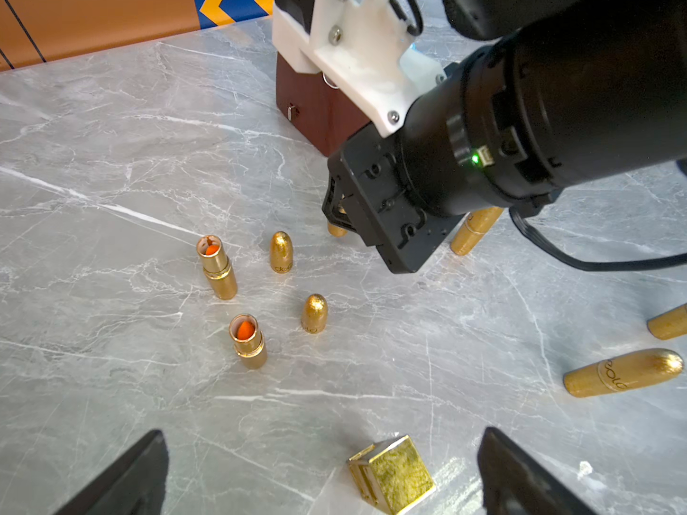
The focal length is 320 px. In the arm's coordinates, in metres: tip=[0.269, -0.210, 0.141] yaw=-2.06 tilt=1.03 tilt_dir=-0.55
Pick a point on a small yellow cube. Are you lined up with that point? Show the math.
Small yellow cube: pixel (393, 480)
Going straight down, the gripper lands at: (307, 461)
Offset right in the picture ≈ 0.035 m
Offset up in the picture ≈ -0.010 m
Picture right, in the arm's axes = (cos(yaw), sin(yaw)) = (cos(-2.06), sin(-2.06)) = (-0.470, -0.883)
Picture up, in the arm's axes = (-sin(yaw), cos(yaw)) = (0.883, -0.470)
Move = offset right × picture right + offset up × picture up = 0.035 × (-0.470, -0.883) + (-0.010) × (0.883, -0.470) = (-0.025, -0.026) m
Goal = tip + move = (0.269, -0.210) + (-0.025, -0.026) = (0.244, -0.236) m
Length of the move = √((-0.025)² + (-0.026)²) = 0.036 m
Lined up (within 0.02 m)? 0.036 ≥ 0.02, so no
